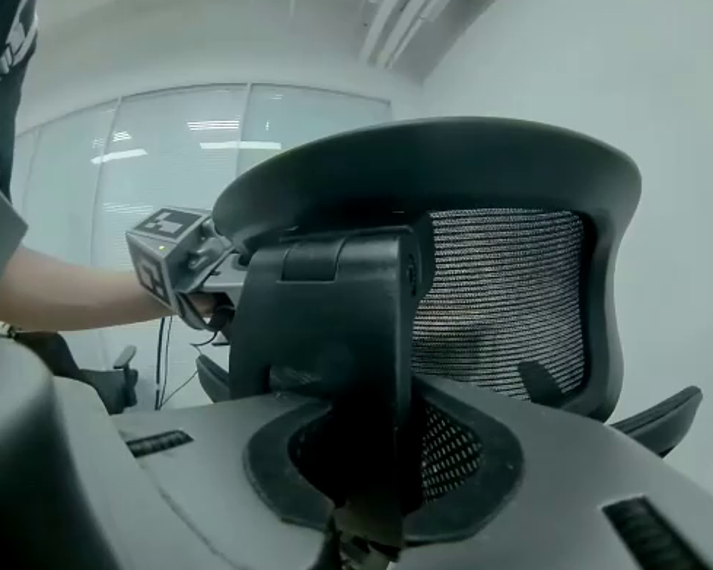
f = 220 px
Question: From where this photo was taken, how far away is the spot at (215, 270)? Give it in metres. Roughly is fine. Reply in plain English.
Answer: Around 0.2 m.

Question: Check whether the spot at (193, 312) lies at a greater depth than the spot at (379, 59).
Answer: no

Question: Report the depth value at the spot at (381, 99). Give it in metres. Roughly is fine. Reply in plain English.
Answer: Somewhere near 1.4 m.

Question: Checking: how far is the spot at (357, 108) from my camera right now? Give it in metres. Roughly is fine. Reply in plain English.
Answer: About 1.3 m.

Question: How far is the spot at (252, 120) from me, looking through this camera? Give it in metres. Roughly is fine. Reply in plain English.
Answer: Looks like 1.2 m.

